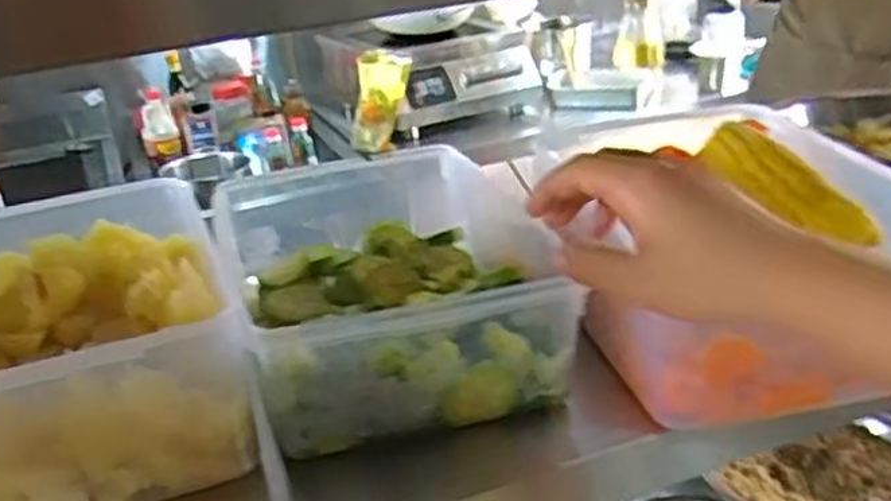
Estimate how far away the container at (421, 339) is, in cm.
59.4
